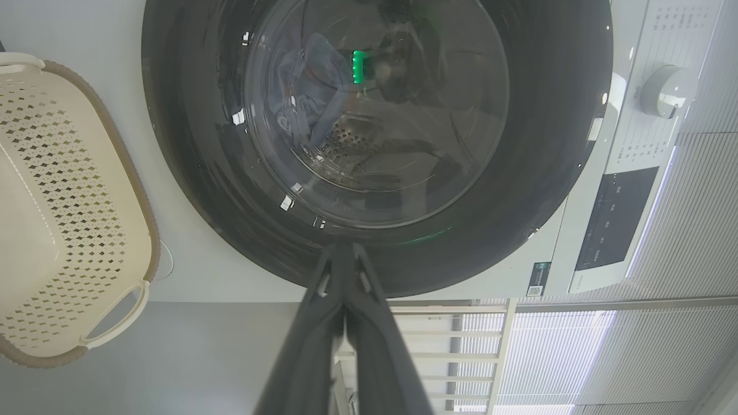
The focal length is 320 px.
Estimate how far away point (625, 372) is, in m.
0.867
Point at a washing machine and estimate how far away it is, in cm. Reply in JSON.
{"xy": [401, 110], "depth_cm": 42.4}
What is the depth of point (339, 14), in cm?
36.9
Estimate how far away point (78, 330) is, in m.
0.368
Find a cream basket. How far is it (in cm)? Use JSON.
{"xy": [44, 235], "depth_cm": 44.6}
